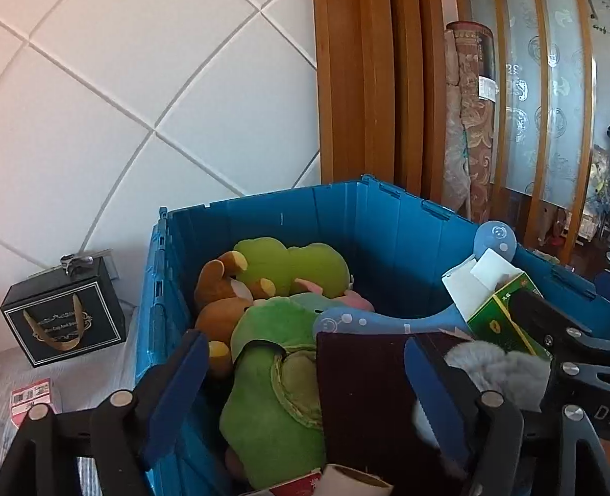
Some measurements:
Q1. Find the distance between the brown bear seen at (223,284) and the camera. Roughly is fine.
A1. 389 mm.

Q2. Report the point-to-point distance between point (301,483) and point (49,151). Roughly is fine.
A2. 749 mm.

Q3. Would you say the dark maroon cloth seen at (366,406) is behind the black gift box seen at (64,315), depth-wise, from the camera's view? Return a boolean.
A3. False

